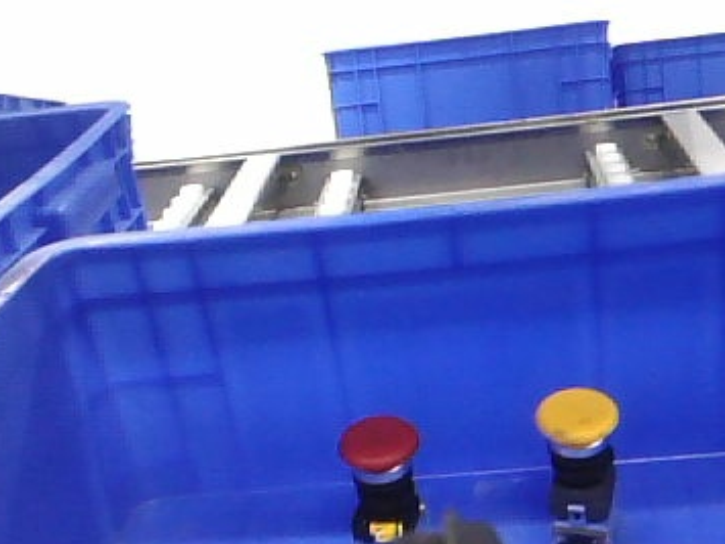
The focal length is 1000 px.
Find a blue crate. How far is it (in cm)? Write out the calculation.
Pixel: (542, 70)
Edges: (331, 96), (609, 64)
Span in the image = √((609 − 331)² + (96 − 64)²) = 280 px
Real span ≈ 42.2 cm
Depth = focal length × real span ÷ span in the image = 1000 × 42.2 ÷ 280 = 150.7 cm
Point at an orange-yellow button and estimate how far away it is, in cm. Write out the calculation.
Pixel: (578, 418)
Edges: (536, 418), (617, 418)
Span in the image = 617 − 536 = 81 px
Real span ≈ 3.8 cm
Depth = focal length × real span ÷ span in the image = 1000 × 3.8 ÷ 81 = 46.9 cm
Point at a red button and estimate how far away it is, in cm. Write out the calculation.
Pixel: (378, 444)
Edges: (339, 450), (418, 438)
Span in the image = √((418 − 339)² + (450 − 438)²) = 80 px
Real span ≈ 3.8 cm
Depth = focal length × real span ÷ span in the image = 1000 × 3.8 ÷ 80 = 47.5 cm
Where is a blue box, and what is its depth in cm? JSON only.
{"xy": [701, 66], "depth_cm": 182.1}
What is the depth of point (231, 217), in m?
0.996
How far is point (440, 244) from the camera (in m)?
0.505
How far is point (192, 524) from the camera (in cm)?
55.8
